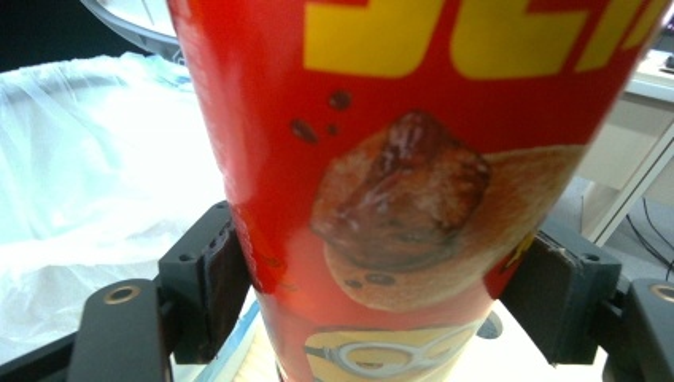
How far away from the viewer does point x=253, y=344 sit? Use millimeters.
Roughly 347 millimeters from the viewpoint.
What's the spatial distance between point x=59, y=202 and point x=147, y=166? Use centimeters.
My estimate is 6.9 centimeters.
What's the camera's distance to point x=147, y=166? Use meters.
0.300 meters from the camera.
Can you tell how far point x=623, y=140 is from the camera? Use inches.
Around 48.7 inches.
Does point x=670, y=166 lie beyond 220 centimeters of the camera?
no
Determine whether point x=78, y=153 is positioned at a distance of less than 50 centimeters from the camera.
yes
